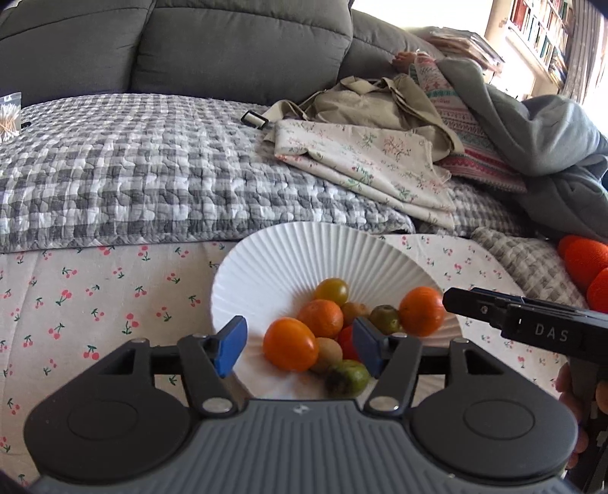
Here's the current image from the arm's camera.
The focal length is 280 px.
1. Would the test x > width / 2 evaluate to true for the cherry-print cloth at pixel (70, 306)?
no
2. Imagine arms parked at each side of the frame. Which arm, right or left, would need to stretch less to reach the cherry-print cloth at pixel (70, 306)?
left
